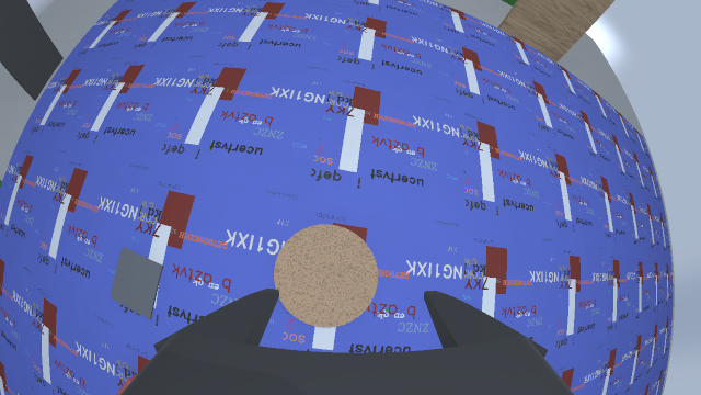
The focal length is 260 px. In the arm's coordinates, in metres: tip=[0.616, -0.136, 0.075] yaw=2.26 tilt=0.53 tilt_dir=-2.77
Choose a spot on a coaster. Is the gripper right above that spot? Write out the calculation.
Coaster: pixel (325, 275)
Where the gripper would land: (328, 290)
Gap right in the image ≈ -0.004 m
Gap up in the image ≈ 0.015 m
Image right, in the arm's axes = (cos(yaw), sin(yaw)) = (cos(2.26), sin(2.26)) = (-0.636, 0.772)
Image up, in the arm's axes = (-sin(yaw), cos(yaw)) = (-0.772, -0.636)
Move = gap right · image right + gap up · image up = -0.004 · (-0.636, 0.772) + 0.015 · (-0.772, -0.636) = (-0.009, -0.013) m
Goal = tip + move = (0.616, -0.136) + (-0.009, -0.013) = (0.607, -0.149) m
Length of the move = √((-0.009)² + (-0.013)²) = 0.016 m
Lined up (within 0.02 m)? 0.016 < 0.02, so yes
